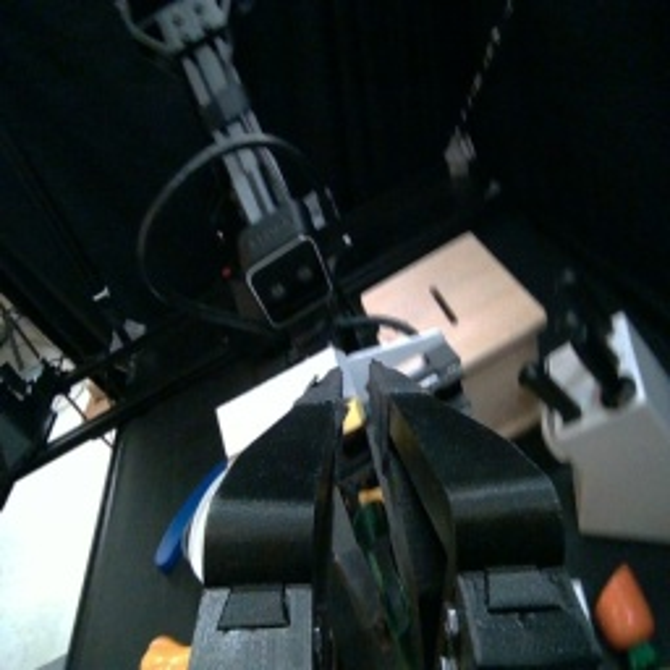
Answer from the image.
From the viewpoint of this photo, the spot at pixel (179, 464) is 63.6 centimetres away.
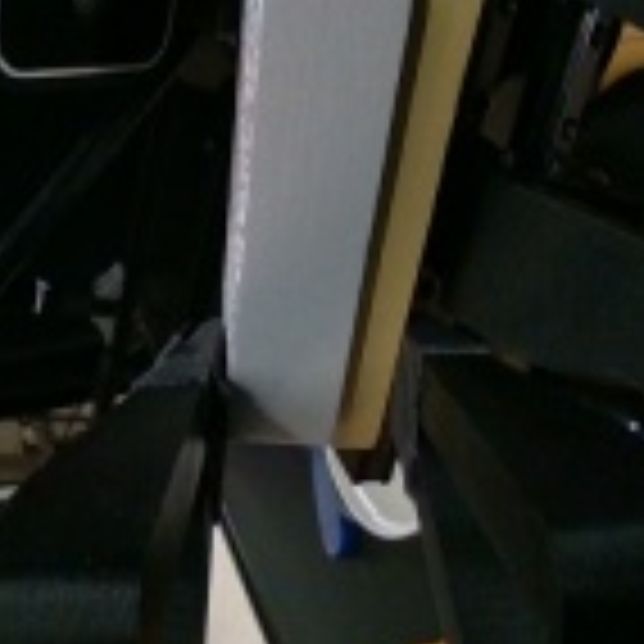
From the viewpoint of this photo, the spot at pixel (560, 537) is 7.8 centimetres away.
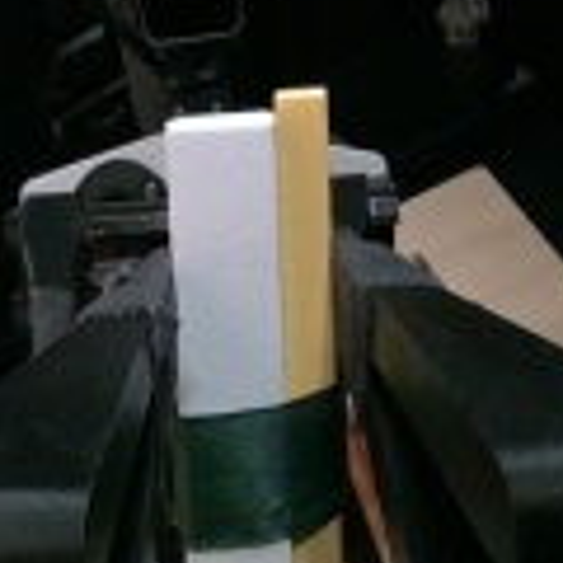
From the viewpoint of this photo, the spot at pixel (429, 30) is 87.5 centimetres away.
